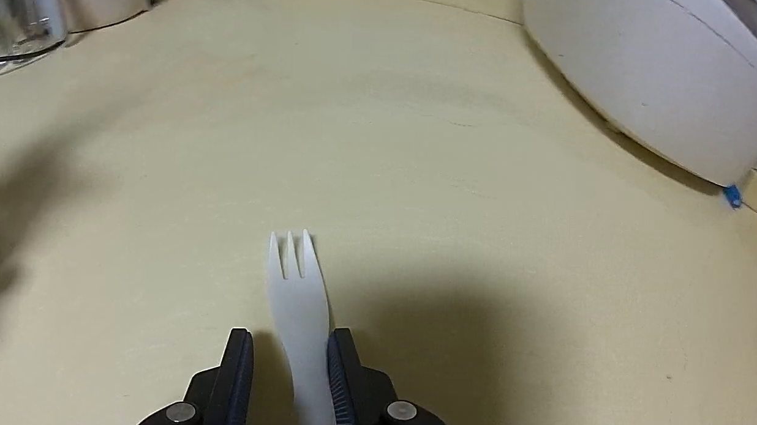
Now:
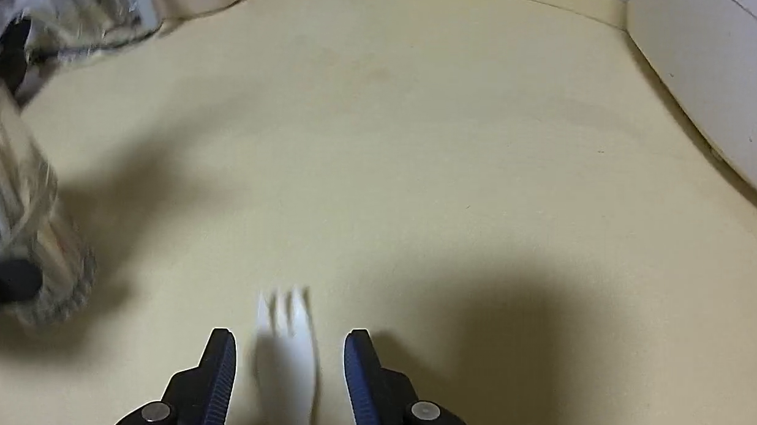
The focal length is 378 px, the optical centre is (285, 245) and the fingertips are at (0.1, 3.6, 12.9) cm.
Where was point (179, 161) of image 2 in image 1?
[69, 158]
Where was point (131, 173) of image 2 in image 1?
[24, 172]
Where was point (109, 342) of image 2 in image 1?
out of view
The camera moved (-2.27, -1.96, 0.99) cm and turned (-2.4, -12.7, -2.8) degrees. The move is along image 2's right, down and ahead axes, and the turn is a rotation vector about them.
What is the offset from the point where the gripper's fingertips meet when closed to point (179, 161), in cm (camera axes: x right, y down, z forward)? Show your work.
Same point in image 1: (69, 158)
Lens distortion: too large to triangulate
Estimated depth ≈ 22.7 cm
Right of the camera ≈ -6.7 cm
Down from the camera ≈ -5.3 cm
Offset = (right, down, depth) - fingertips = (-6.7, -5.3, 22.7) - (0.1, 3.6, 12.9) = (-6.8, -8.9, 9.8) cm
Between the fingers? no
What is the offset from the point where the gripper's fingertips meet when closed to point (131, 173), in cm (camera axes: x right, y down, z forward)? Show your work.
Same point in image 1: (24, 172)
Lens distortion: too large to triangulate
Estimated depth ≈ 23.1 cm
Right of the camera ≈ -10.2 cm
Down from the camera ≈ -4.8 cm
Offset = (right, down, depth) - fingertips = (-10.2, -4.8, 23.1) - (0.1, 3.6, 12.9) = (-10.3, -8.4, 10.2) cm
Between the fingers? no
